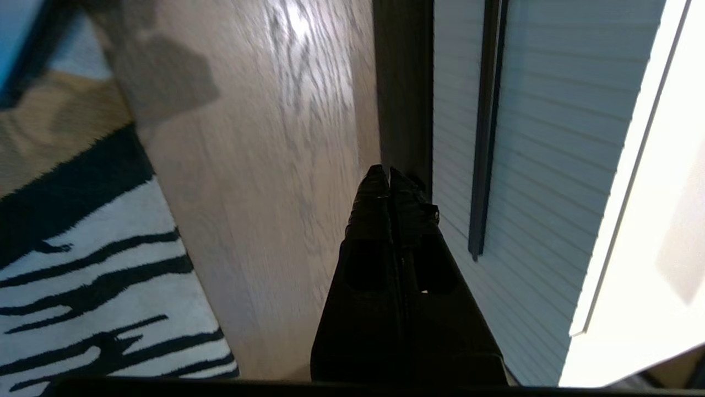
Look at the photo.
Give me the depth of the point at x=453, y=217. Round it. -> 54cm
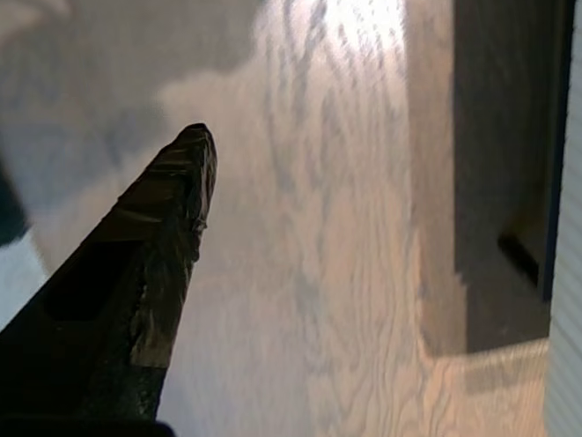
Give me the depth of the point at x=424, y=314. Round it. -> 62cm
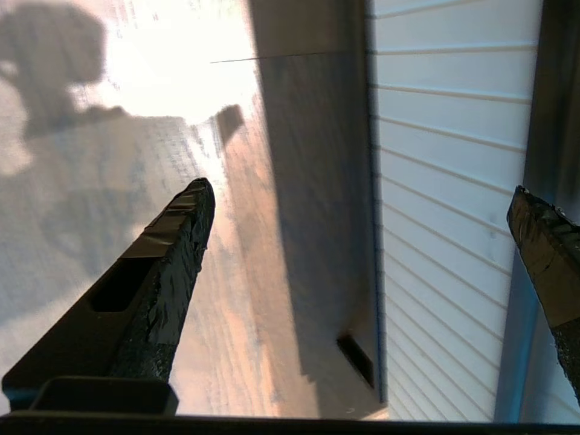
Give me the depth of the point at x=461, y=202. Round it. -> 20cm
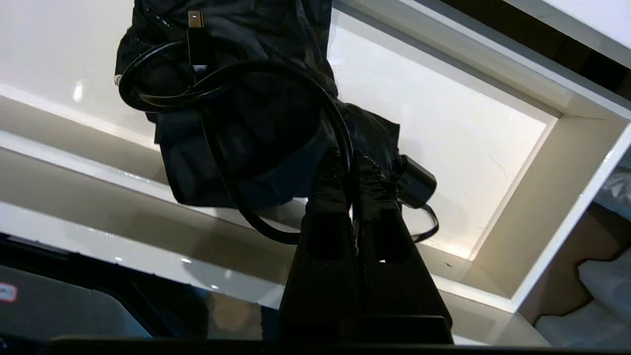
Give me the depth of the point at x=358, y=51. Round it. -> 26cm
